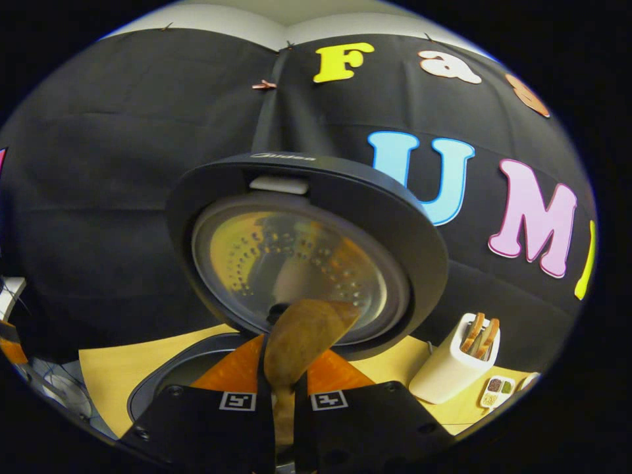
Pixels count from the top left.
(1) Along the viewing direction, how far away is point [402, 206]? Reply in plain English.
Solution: Point [402, 206] sits about 3.6 inches away.
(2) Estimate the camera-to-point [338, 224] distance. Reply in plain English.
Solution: Maybe 4.4 inches.
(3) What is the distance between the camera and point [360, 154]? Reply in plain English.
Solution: The depth is 30.3 inches.
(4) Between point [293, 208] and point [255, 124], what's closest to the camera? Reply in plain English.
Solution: Point [293, 208] is closest.
